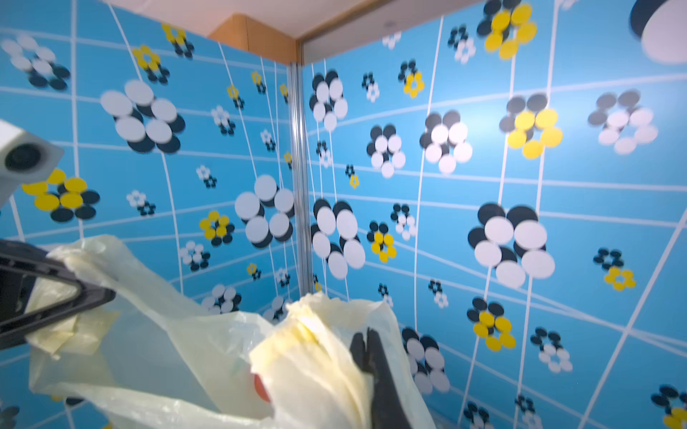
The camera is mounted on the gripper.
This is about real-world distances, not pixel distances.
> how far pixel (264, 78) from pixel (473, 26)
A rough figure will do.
approx 0.59 m
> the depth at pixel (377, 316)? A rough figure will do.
Roughly 0.14 m.
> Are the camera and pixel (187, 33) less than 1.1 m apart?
yep
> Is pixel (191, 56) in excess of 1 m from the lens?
nope
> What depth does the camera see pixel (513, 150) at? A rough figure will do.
0.49 m.
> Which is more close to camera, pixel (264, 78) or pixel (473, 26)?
pixel (473, 26)
